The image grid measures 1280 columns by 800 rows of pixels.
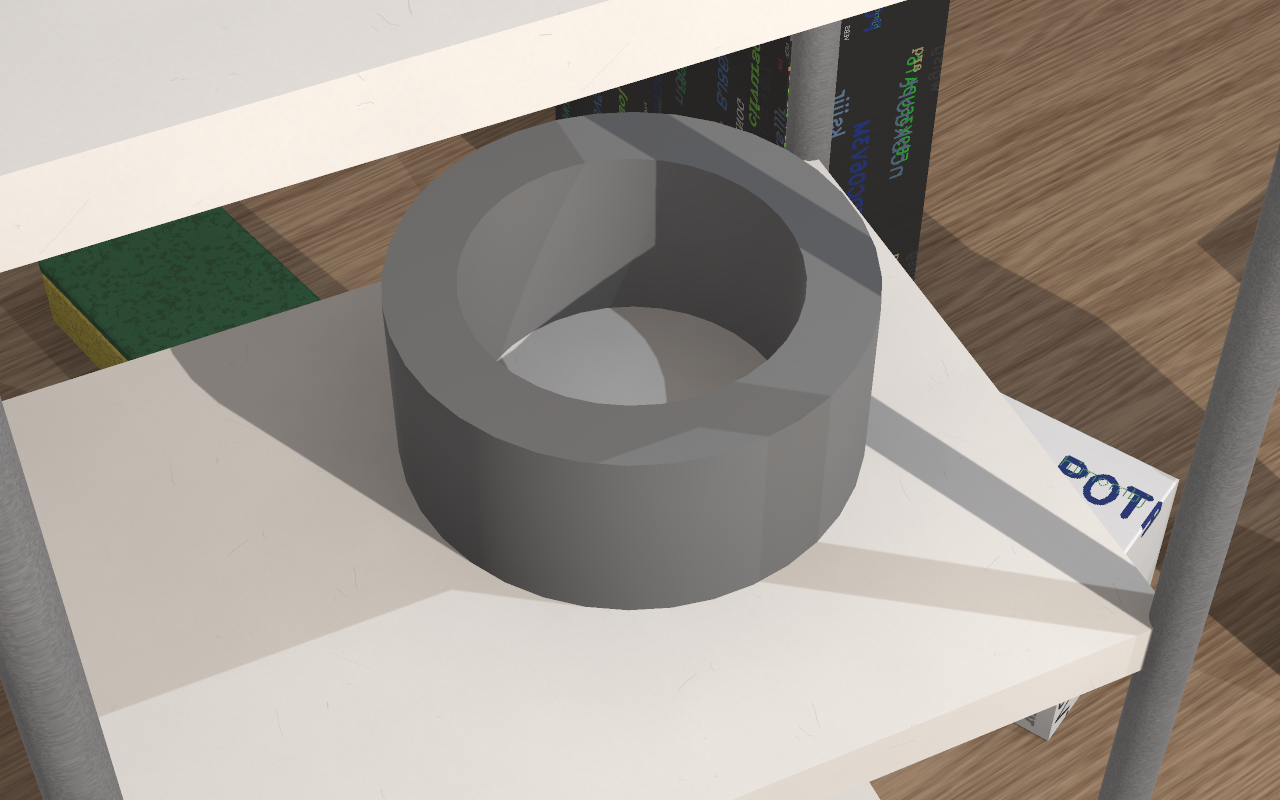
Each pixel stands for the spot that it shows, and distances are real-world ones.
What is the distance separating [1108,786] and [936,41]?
0.987 ft

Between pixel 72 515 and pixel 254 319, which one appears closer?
pixel 72 515

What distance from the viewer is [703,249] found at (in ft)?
1.756

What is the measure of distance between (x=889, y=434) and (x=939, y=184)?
407 mm

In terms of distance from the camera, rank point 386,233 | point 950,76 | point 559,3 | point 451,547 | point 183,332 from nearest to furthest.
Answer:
1. point 559,3
2. point 451,547
3. point 183,332
4. point 386,233
5. point 950,76

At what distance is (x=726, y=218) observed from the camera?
524 millimetres

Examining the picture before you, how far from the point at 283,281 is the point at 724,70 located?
0.184m

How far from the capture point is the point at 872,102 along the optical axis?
2.483 ft

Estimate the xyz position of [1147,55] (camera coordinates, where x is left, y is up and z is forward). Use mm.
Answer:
(-217, 147, 973)

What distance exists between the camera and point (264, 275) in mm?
835

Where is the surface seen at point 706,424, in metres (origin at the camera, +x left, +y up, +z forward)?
(-0.014, -0.005, 0.465)

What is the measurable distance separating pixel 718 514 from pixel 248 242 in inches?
16.31

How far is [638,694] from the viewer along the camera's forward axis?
1.569 feet

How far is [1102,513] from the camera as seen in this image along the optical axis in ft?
2.355

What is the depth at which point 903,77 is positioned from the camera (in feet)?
2.480

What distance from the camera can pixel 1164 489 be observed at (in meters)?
0.725

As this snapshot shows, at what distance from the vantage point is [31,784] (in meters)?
0.726

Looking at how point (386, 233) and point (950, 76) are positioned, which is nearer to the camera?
point (386, 233)

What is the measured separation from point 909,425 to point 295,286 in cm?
35.9

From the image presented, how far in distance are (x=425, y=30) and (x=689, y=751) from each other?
8.48 inches

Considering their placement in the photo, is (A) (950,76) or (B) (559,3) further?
(A) (950,76)

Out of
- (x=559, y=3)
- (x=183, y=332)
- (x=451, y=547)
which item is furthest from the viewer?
(x=183, y=332)

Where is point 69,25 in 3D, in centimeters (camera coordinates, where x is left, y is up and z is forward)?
(7.4, 4.8, 29.4)
